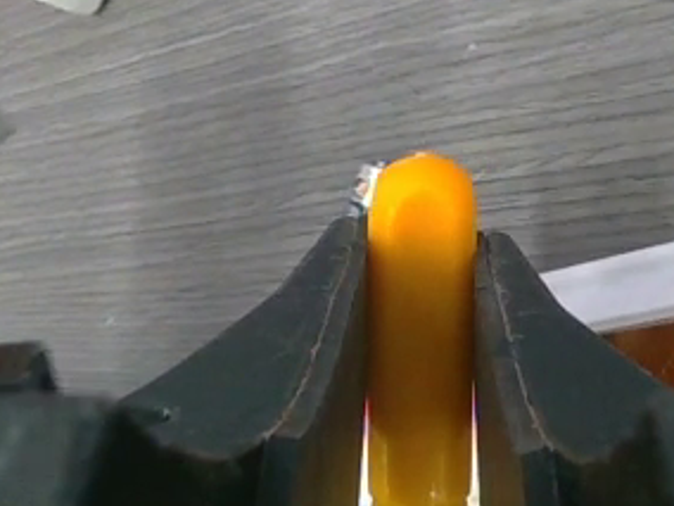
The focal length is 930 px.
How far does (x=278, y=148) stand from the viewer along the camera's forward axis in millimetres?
248

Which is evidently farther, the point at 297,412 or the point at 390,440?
the point at 390,440

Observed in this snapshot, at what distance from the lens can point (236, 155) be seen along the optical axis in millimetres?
259

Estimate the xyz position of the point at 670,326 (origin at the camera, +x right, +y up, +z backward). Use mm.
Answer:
(59, -13, -161)

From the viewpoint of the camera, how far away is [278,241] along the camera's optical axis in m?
0.245

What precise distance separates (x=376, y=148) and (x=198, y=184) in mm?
63

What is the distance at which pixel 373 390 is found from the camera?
0.447 feet

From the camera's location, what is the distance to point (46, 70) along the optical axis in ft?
1.054

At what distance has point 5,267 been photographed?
0.324 m

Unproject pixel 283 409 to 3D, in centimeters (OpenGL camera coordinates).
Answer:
(-0.4, -1.3, -8.1)

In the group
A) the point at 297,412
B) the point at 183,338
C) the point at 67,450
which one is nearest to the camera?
the point at 67,450

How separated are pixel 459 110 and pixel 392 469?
0.099 m

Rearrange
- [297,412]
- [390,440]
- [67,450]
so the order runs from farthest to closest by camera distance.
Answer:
[390,440] → [297,412] → [67,450]

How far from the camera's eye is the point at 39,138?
0.320 m

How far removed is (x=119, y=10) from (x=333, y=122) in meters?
0.102

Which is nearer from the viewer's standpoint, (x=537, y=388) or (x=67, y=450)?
(x=67, y=450)

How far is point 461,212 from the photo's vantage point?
0.126 m

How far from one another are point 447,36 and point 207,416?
0.509 ft

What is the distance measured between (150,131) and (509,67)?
0.402 ft

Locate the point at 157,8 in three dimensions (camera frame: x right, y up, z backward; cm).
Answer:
(-5.5, 7.5, -28.6)

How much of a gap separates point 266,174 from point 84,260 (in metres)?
0.078

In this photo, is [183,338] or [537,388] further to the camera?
[183,338]

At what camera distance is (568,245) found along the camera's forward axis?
0.192 meters
